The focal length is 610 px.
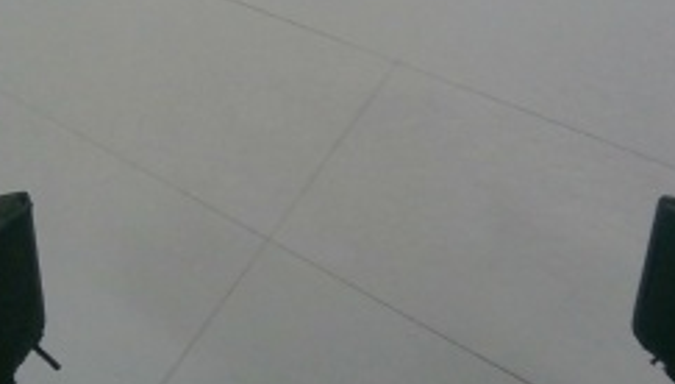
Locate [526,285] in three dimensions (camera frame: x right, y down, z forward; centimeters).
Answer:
(5.9, 2.9, 19.8)

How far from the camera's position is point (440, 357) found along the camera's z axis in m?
0.188

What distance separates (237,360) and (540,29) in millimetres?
178

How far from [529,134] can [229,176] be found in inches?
4.38

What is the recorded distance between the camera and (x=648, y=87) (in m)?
0.237

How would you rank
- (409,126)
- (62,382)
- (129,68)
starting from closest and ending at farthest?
(62,382) → (409,126) → (129,68)

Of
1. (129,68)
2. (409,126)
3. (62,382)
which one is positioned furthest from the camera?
(129,68)

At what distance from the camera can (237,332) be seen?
19.3cm

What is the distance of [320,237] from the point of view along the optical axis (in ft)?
0.688

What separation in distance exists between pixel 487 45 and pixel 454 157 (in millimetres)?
57

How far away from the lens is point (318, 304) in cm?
19.7

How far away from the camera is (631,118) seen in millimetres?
230

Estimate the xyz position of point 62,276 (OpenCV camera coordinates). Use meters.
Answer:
(-0.097, 0.030, 0.205)

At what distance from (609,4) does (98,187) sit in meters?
0.221

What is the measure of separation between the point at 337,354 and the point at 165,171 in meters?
0.095

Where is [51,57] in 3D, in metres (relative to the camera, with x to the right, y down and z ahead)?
(-0.129, -0.061, 0.259)

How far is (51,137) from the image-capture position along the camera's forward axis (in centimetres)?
23.6

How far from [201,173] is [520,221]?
0.377 feet

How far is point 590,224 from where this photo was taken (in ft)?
0.685

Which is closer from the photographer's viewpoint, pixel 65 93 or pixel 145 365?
pixel 145 365

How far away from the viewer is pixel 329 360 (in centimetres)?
18.8

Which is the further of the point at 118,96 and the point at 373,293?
the point at 118,96

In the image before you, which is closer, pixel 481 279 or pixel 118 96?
pixel 481 279
